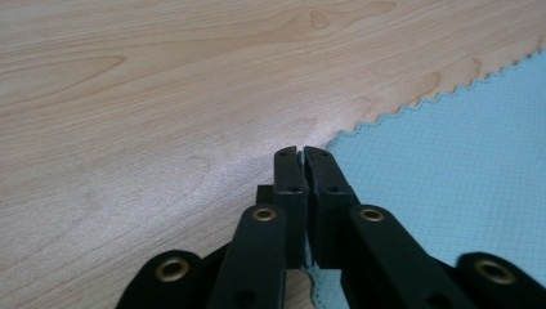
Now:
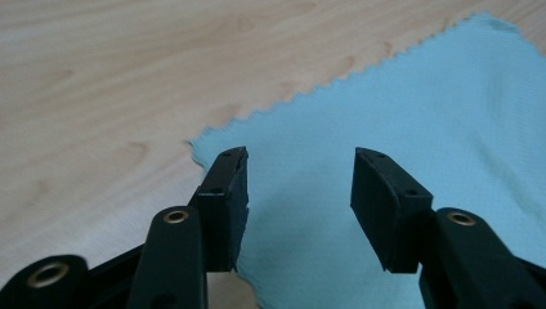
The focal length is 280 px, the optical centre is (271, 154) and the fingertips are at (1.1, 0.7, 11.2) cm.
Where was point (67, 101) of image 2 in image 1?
[119, 94]
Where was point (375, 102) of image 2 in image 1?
[467, 131]
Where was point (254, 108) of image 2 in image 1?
[334, 126]
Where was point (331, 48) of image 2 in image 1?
[415, 60]
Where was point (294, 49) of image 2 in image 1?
[374, 57]
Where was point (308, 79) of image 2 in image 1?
[391, 95]
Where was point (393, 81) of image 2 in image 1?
[486, 108]
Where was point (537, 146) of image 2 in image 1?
out of view
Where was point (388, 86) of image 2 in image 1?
[480, 113]
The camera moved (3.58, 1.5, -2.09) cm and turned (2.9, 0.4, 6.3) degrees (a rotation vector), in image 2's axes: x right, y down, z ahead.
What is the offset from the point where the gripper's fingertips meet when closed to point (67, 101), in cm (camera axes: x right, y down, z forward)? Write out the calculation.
In image 1: (119, 94)
Lens distortion: small
With the camera's turn undone = (119, 94) rotated by (-2.9, -0.4, -6.3) degrees = (113, 125)
Disparity in x = 113 - 67 = 46 px
Pixels from centre = 113 - 271 = -158 px
Depth = (focal length × move right - pixels from centre × move ahead) / disparity = (280 × 3.58 - (-158) × (-2.09)) / 46 = (1002.4 - 330.22) / 46 = 672.18 / 46 = 14.6 cm
Right of the camera ≈ -10.8 cm
Down from the camera ≈ -2.8 cm
Offset = (right, down, depth) - fingertips = (-10.8, -2.8, 14.6) - (1.1, 0.7, 11.2) = (-11.9, -3.5, 3.4) cm
Would closing now pinch that exact spot? no
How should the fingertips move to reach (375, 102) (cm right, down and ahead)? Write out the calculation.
In image 1: (467, 131)
Lens distortion: small
With the camera's turn undone = (467, 131) rotated by (-2.9, -0.4, -6.3) degrees = (460, 124)
Disparity in x = 460 - 375 = 85 px
Pixels from centre = 460 - 271 = 189 px
Depth = (focal length × move right - pixels from centre × move ahead) / disparity = (280 × 3.58 - 189 × (-2.09)) / 85 = (1002.4 - (-395.01)) / 85 = 1397.41 / 85 = 16.4 cm
Right of the camera = (x - centre x) × depth / focal length = (375 - 271) × 16.4 / 280 = 6.1 cm
Down from the camera = (y - centre y) × depth / focal length = (102 - 154) × 16.4 / 280 = -3.0 cm
Offset = (right, down, depth) - fingertips = (6.1, -3.0, 16.4) - (1.1, 0.7, 11.2) = (5.0, -3.7, 5.2) cm
Would closing now pinch that exact spot? no
